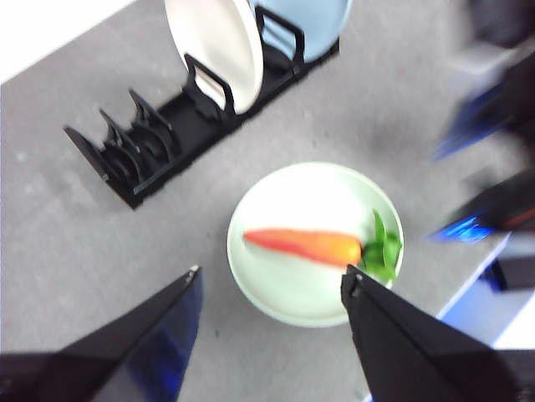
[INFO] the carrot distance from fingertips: 0.297 m
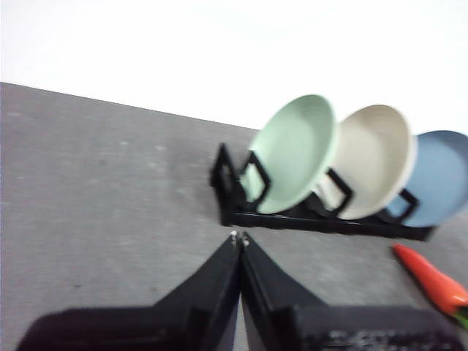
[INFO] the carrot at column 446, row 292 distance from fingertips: 0.441 m
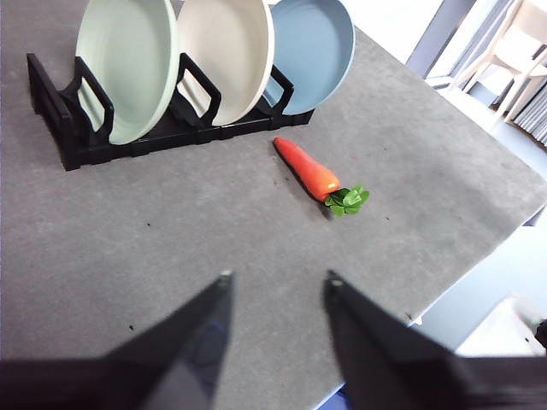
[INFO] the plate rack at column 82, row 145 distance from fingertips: 0.410 m
